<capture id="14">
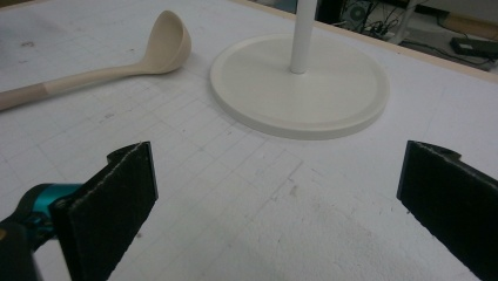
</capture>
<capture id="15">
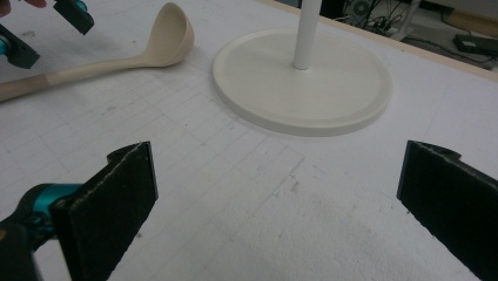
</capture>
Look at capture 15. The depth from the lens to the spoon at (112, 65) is 298 mm.
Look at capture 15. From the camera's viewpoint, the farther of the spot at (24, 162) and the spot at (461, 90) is the spot at (461, 90).
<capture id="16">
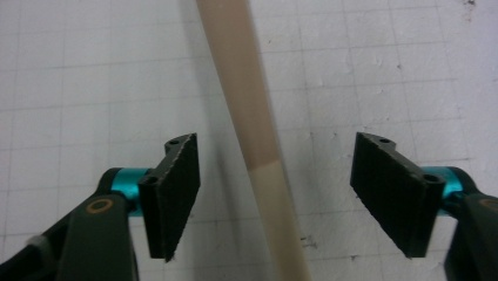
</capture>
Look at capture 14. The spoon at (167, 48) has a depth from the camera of 309 mm.
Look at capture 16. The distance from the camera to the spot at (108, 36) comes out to 129 mm.
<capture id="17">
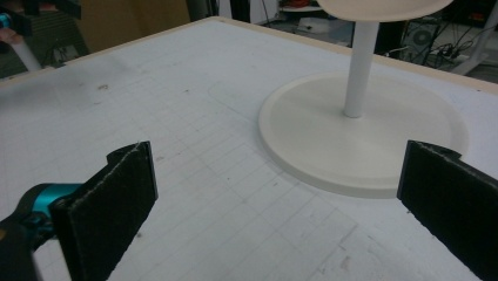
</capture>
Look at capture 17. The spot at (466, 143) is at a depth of 222 mm.
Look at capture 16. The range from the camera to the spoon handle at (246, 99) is 121 mm.
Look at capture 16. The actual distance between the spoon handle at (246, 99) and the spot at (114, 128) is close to 65 mm.
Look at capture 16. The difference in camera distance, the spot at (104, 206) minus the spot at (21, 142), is -60 mm.
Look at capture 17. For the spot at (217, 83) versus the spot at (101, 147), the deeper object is the spot at (217, 83).
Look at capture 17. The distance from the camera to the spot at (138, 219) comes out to 79 mm.
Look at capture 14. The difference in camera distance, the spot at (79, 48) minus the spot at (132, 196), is 286 mm.
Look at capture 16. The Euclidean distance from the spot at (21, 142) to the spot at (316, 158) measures 140 mm.
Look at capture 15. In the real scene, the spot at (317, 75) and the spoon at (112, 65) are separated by 238 mm, point to point.
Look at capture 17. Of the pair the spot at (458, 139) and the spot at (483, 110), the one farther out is the spot at (483, 110).
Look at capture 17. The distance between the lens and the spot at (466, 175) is 68 mm.
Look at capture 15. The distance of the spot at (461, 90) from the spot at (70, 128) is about 419 mm.
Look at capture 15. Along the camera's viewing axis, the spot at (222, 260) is 160 mm out.
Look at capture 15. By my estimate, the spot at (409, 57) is 342 mm from the camera.
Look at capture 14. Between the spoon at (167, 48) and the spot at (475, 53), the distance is 2089 mm.
